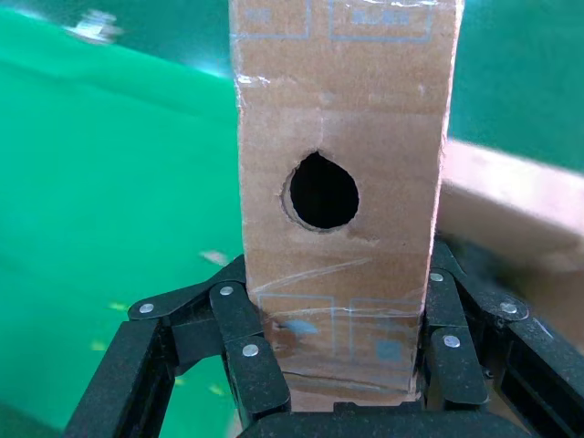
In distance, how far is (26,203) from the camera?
24.65 inches

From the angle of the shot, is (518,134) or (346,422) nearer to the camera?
(346,422)

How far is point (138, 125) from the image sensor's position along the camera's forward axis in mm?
608

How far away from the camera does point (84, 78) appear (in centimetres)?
63.1

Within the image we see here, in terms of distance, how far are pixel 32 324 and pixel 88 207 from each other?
0.615 feet

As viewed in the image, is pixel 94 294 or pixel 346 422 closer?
pixel 346 422

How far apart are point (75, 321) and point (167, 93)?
35.6 centimetres

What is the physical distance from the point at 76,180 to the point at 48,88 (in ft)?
0.492

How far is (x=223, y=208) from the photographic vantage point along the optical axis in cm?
57.4

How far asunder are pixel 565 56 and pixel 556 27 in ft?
0.143

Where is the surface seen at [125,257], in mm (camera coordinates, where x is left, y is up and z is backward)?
(235, -56, -591)

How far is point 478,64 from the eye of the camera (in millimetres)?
537

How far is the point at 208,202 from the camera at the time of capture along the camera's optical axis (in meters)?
0.578

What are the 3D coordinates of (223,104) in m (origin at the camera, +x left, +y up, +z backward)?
(0.098, 0.166, -0.592)

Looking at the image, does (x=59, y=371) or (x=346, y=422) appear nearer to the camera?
(x=346, y=422)

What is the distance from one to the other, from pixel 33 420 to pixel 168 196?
36.9 centimetres

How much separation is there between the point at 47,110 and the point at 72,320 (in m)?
0.316

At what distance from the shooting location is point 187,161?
0.589m

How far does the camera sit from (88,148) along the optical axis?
0.618 meters

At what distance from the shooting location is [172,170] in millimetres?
591

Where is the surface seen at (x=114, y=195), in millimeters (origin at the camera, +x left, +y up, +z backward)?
(255, 33, -602)
